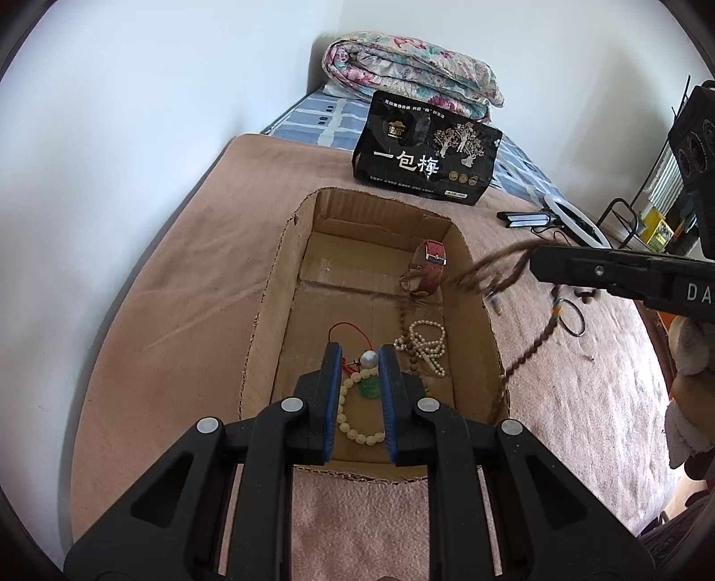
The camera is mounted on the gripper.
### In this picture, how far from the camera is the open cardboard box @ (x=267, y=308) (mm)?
187 mm

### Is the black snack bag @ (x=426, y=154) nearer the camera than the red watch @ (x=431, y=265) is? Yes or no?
no

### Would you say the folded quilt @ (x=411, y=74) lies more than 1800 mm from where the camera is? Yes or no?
no

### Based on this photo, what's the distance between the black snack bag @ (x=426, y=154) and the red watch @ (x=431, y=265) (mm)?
243 mm

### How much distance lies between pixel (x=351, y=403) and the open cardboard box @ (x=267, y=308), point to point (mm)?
97 mm

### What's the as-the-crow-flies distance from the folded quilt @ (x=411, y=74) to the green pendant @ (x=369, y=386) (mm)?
1091 mm

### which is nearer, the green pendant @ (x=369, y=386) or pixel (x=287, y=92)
the green pendant @ (x=369, y=386)

